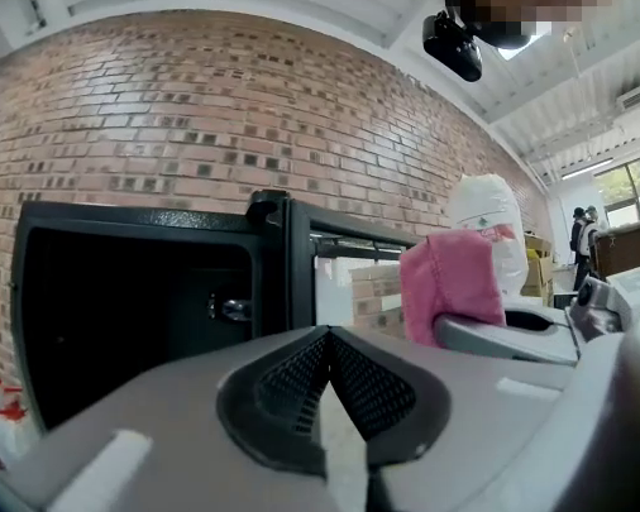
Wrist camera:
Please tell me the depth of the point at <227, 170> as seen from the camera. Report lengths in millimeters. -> 528 millimeters
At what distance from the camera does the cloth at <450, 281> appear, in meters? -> 0.114 meters
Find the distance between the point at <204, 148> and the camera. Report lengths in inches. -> 19.8 inches
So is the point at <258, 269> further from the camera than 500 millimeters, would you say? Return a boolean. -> false
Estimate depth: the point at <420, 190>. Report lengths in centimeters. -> 83.1 centimeters
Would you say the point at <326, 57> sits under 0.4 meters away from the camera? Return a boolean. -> false
